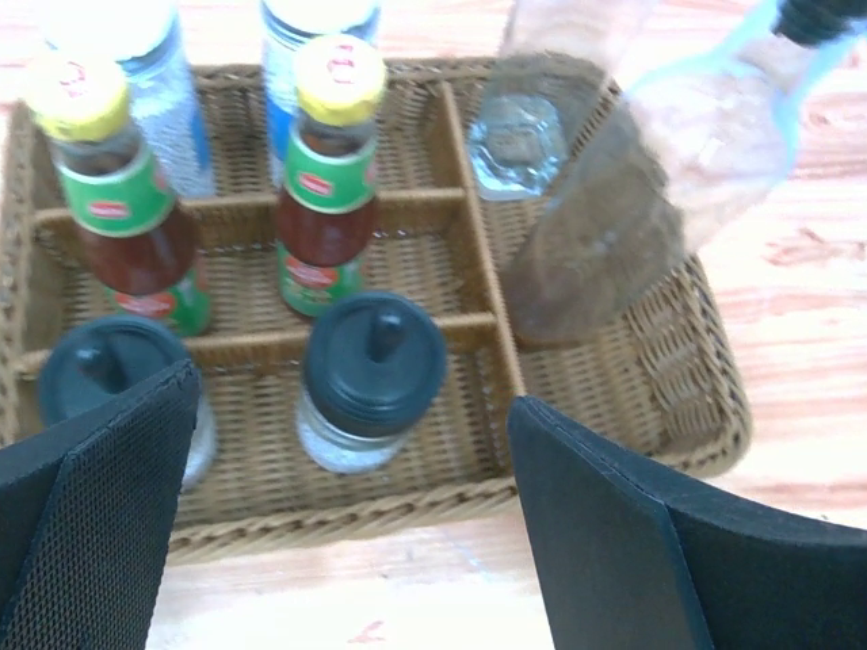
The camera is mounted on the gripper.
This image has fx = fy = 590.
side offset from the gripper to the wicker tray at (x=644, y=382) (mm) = 184 right
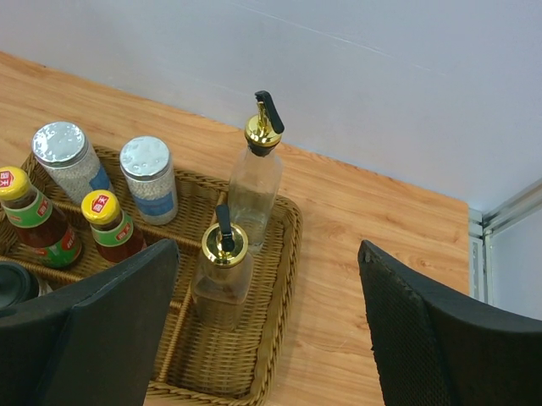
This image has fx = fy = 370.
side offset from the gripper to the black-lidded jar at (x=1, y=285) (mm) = 277 left
